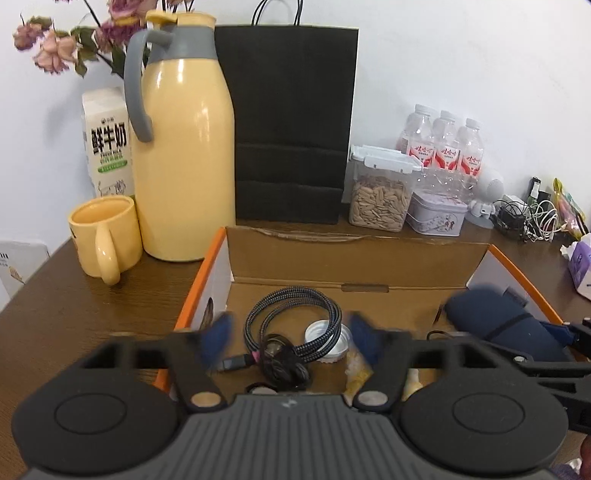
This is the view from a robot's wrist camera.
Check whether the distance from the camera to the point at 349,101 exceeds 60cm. no
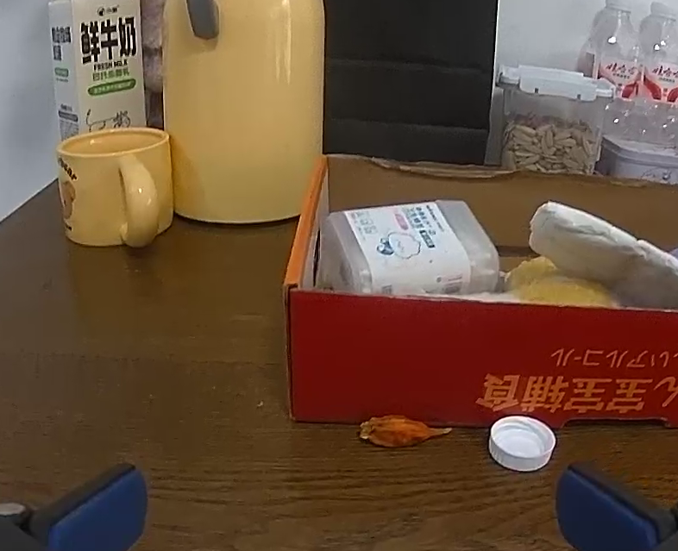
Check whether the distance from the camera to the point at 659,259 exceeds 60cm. no
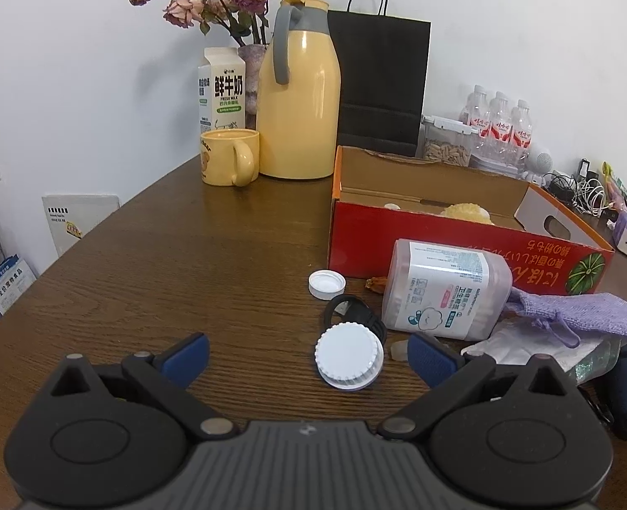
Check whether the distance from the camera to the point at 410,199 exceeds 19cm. yes
